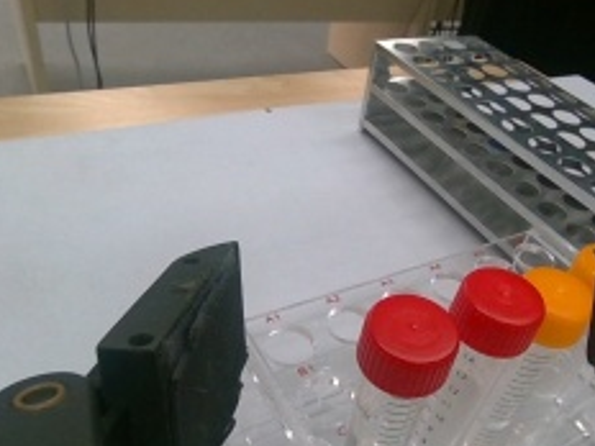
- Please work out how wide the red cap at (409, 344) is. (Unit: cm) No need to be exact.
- 2 cm
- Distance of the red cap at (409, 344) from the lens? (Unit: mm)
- 115 mm
